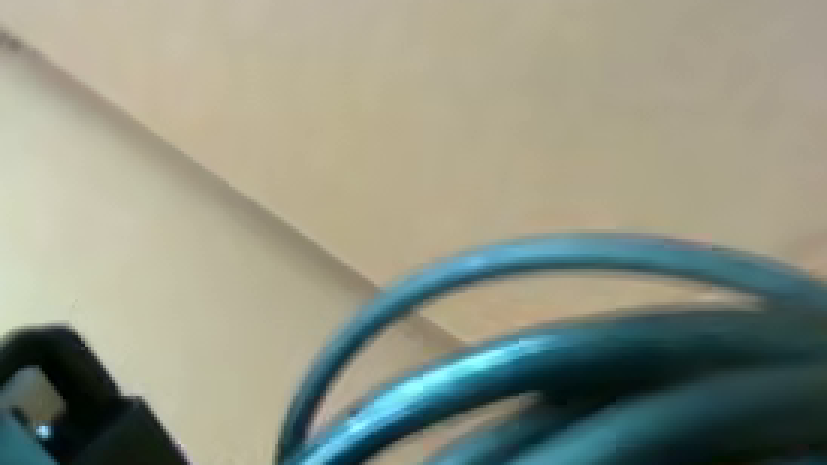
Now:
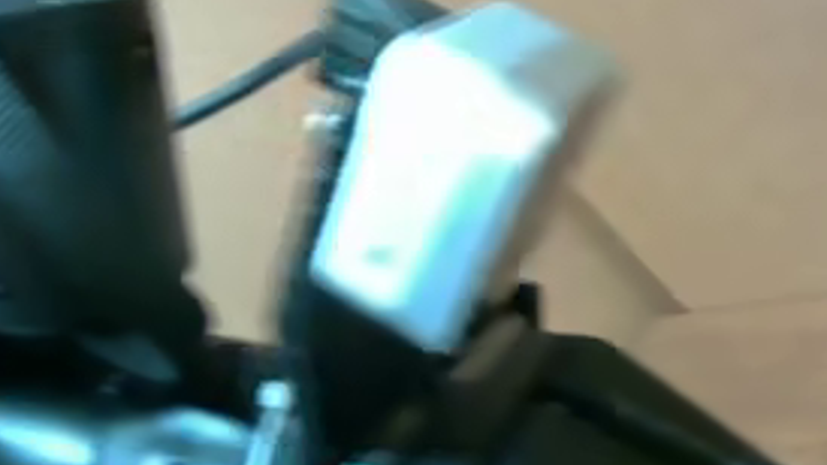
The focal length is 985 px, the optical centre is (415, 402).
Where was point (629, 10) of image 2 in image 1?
[362, 101]
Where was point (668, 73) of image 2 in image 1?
[415, 151]
